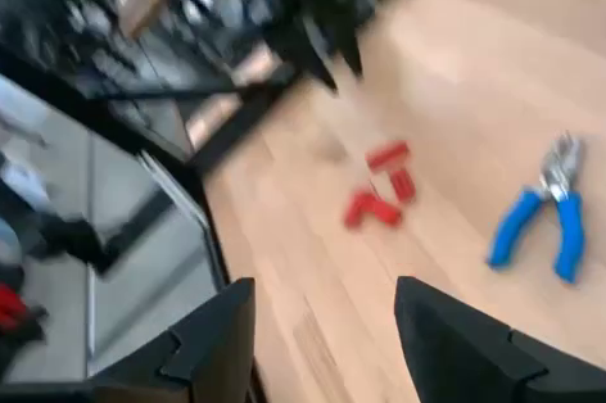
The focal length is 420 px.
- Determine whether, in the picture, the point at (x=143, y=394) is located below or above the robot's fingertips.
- below
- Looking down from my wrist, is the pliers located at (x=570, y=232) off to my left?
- no
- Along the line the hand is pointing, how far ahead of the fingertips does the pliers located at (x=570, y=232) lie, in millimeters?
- 203 mm
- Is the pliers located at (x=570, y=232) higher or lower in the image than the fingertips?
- higher
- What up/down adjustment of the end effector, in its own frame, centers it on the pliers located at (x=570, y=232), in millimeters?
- down 64 mm
